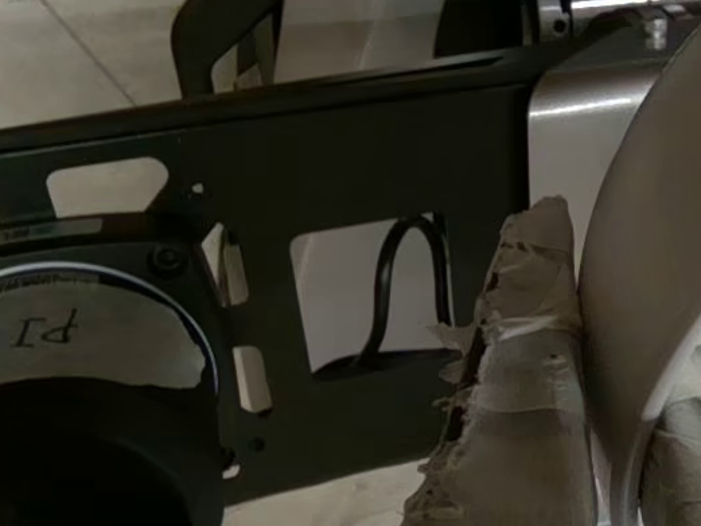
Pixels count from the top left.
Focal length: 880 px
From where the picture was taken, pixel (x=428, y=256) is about 315 millimeters away.
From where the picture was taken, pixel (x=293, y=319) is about 315 millimeters away.
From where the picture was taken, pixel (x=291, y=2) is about 473 millimeters away.
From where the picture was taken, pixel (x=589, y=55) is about 298 millimeters away.
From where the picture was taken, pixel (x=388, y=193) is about 299 millimeters away.
